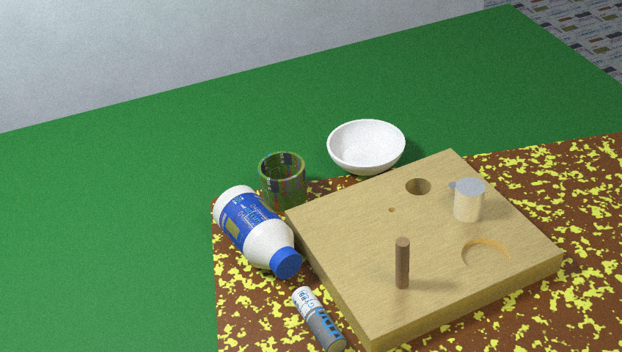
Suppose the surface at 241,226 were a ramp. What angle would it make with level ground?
40°
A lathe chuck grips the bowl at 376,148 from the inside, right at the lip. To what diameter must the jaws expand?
8.5 centimetres
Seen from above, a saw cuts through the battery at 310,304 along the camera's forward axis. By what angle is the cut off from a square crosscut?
62°
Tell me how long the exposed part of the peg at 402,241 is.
5.7 centimetres
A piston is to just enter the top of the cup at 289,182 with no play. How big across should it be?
4.5 centimetres
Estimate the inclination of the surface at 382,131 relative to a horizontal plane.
63°
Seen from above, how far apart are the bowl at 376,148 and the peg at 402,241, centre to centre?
21.1 centimetres
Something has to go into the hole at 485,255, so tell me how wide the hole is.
4.5 centimetres
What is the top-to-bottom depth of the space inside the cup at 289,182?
4.2 centimetres
